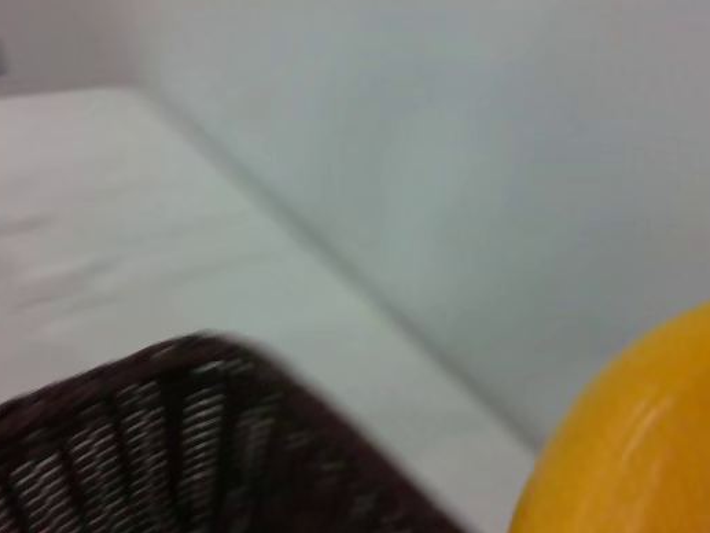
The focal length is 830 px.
Work out how far the pale wall at (468, 150) is from the camera's viewpoint. No need to be exact. Reply in plain English. -> Its depth is about 46 cm.
the depth at point (655, 176)? No need to be exact. Reply in plain English. -> Around 38 cm.
What is the distance between the pale wall at (468, 150) and point (467, 247), measured point to point? No need to be exact. Reply in plain English. -> Just about 6 cm.
How far is point (394, 253) from where the picture was taken? No need to be exact. Reply in plain English. -> Approximately 54 cm.
What's the distance from my viewpoint to point (639, 150)? No need to be exact. Reply in plain English. -> About 38 cm from the camera.
What's the camera depth reading for point (379, 227)? No need to be exact. Reply in plain English. -> Point (379, 227) sits about 54 cm away.
